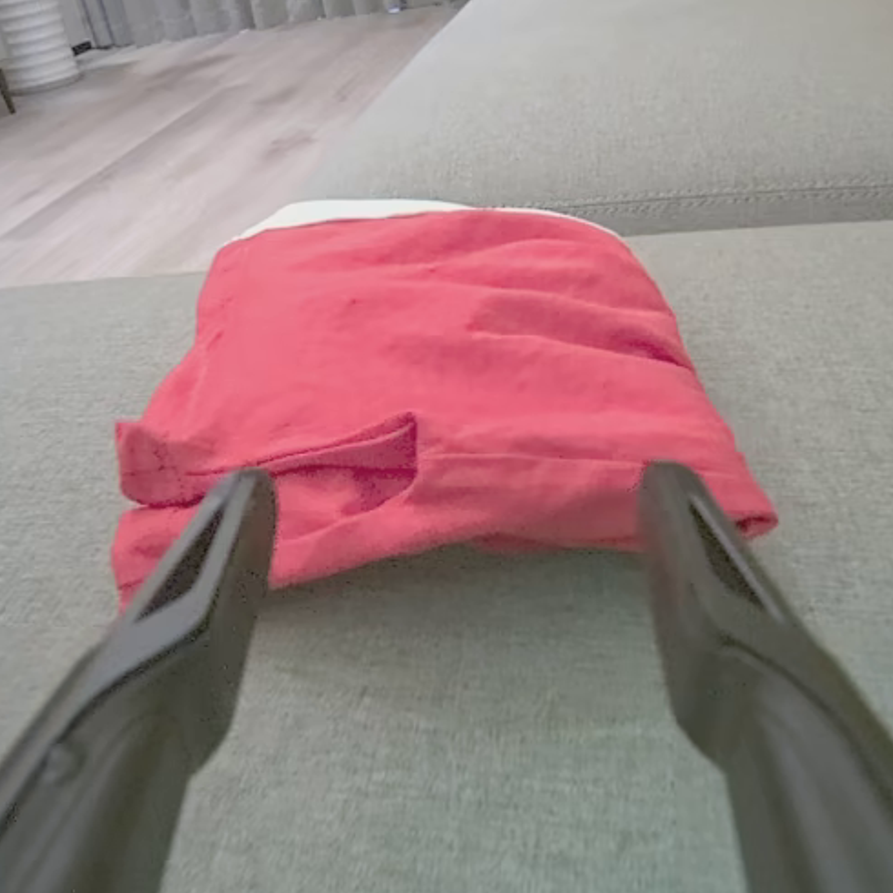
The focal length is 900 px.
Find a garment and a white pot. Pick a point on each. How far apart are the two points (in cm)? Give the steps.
Garment: pixel (438, 365), depth: about 23.4 cm
White pot: pixel (42, 64), depth: about 313.8 cm
Offset in the image plane: about 188.1 cm
Depth offset = 313.8 - 23.4 = 290.4 cm
Total distance = sqrt(offset in the image plane^2 + depth offset^2) = sqrt(188.1^2 + 290.4^2) = 346.0 cm
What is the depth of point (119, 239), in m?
1.70
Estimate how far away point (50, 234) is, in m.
1.81
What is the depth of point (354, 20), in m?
3.50
